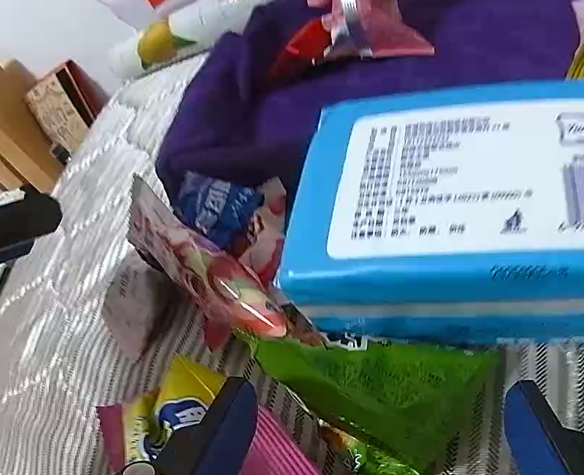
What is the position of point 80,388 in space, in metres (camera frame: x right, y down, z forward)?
(-0.139, 0.091, 0.252)

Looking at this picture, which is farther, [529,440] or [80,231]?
[80,231]

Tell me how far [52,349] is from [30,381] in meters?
0.033

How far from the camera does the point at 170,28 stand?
0.422 meters

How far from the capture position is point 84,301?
300 millimetres

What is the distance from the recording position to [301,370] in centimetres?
12.6

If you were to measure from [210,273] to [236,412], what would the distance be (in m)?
0.087

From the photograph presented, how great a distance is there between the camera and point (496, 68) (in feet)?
0.784

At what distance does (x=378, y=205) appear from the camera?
14.6 cm

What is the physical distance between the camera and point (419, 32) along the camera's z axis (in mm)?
293

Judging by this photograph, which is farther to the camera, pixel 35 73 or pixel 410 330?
pixel 35 73

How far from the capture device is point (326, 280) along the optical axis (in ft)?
0.471

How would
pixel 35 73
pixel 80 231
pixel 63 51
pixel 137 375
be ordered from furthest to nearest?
pixel 35 73 → pixel 63 51 → pixel 80 231 → pixel 137 375

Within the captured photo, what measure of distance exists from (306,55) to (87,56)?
2.037 feet

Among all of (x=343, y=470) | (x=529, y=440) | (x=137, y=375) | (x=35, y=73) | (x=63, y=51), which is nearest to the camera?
(x=529, y=440)

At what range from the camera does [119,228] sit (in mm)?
329

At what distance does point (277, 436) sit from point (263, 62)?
0.905 feet

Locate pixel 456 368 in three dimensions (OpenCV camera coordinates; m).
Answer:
(0.054, 0.043, 0.137)

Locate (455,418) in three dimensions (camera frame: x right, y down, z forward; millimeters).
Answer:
(54, 61, 135)

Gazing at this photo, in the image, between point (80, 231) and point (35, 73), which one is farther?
point (35, 73)

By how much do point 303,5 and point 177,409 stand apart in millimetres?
333

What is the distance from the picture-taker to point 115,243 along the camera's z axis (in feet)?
1.043

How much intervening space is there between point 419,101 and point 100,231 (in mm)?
274
